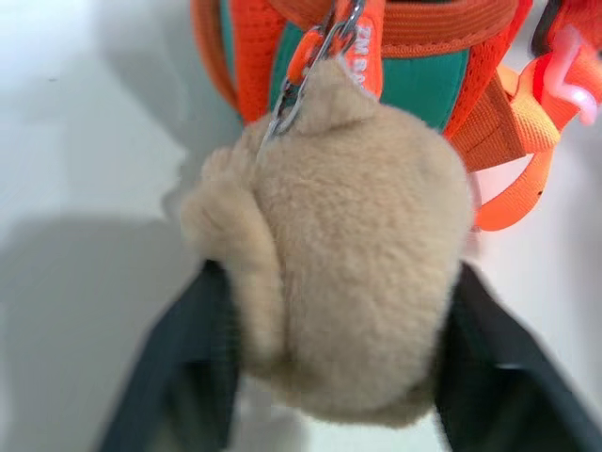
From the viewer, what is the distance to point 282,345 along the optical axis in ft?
0.239

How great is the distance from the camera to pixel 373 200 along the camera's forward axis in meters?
0.069

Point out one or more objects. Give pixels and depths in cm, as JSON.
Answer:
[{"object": "plush animal", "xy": [348, 282], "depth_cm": 6.6}]

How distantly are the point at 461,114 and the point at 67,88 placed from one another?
18.8 cm

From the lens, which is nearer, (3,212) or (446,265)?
(446,265)

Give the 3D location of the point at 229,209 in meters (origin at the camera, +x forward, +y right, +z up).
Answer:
(0.075, -0.014, 0.004)

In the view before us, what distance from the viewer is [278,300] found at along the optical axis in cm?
7.2

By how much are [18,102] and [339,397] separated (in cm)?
20.6

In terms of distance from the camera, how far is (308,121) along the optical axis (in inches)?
3.10

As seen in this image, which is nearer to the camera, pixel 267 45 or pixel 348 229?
pixel 348 229

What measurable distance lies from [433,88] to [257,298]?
0.324ft

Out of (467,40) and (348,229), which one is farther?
(467,40)

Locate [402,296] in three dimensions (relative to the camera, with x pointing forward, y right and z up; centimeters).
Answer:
(6.4, 1.8, -1.2)

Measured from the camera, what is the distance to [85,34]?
0.673 ft

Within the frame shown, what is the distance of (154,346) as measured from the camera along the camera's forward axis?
6.4cm

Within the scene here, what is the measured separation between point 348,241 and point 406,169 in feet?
0.063

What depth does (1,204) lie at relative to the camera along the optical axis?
0.155 meters

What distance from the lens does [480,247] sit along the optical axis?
17.3 centimetres
